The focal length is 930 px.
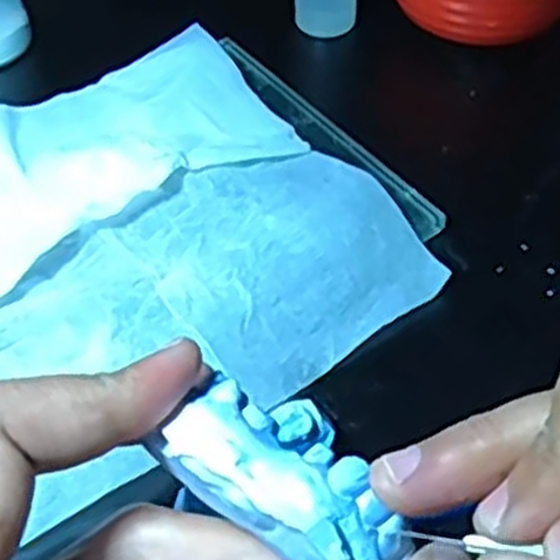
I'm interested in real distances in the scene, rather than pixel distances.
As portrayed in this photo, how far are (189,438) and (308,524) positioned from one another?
30mm

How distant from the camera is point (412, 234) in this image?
349 millimetres

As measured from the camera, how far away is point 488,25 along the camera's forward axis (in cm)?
40.9

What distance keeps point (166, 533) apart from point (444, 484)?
0.204 feet

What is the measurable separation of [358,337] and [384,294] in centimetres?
2.2

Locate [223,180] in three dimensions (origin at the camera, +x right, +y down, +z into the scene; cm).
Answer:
(-2.1, -3.8, 35.2)

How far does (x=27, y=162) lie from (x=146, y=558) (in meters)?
0.200

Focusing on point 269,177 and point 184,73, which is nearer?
point 269,177

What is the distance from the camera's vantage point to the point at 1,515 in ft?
0.558

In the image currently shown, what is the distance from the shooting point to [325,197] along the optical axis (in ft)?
1.138

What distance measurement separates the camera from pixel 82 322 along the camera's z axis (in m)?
0.315

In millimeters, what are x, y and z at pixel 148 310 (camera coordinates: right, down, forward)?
(-45, 10, 321)

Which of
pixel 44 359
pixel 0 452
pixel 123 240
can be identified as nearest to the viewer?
pixel 0 452

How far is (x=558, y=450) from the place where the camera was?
0.554 feet

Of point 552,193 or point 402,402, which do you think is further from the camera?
point 552,193

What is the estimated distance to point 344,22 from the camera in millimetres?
451

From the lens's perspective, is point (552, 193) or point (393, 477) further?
point (552, 193)

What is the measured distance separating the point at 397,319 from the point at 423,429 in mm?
42

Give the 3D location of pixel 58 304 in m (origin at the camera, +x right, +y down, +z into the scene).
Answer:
(-0.074, 0.008, 0.316)

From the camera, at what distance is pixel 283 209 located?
34.4cm

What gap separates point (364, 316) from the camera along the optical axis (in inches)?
13.19

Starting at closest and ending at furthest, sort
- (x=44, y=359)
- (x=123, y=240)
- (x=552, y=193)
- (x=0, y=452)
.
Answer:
(x=0, y=452)
(x=44, y=359)
(x=123, y=240)
(x=552, y=193)
